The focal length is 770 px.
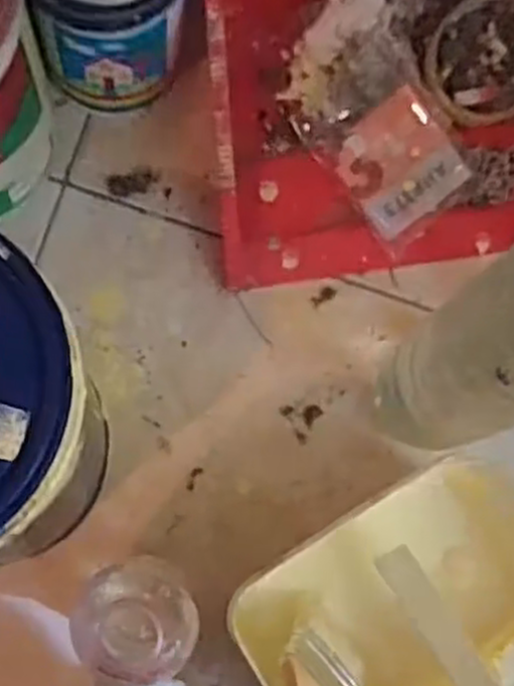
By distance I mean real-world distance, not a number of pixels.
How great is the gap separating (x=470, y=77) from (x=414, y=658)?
425 millimetres

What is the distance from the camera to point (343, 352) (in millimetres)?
587

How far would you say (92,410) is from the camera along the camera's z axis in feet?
1.791

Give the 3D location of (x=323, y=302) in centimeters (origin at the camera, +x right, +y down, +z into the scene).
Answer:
(4.7, -2.6, 59.6)

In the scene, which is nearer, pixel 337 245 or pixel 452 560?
pixel 452 560

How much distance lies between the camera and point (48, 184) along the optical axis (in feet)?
1.951

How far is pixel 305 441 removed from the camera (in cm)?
56.5

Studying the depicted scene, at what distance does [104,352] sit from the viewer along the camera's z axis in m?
0.565

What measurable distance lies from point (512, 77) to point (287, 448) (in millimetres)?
315

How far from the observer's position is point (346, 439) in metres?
0.572

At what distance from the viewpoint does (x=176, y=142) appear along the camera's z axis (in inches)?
24.08

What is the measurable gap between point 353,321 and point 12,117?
0.891 feet

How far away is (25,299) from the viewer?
1.198ft

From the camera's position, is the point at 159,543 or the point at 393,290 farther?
the point at 393,290

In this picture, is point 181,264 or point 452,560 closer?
point 452,560

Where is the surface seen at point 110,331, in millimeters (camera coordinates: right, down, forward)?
(-109, -6, 571)

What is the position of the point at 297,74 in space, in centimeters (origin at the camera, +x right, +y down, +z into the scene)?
(2.6, -19.0, 63.0)

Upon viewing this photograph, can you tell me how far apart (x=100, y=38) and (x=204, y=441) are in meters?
0.267

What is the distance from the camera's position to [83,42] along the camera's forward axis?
0.533 m

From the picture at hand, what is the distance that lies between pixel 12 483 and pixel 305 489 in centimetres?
26.0

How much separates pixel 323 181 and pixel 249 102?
0.083m
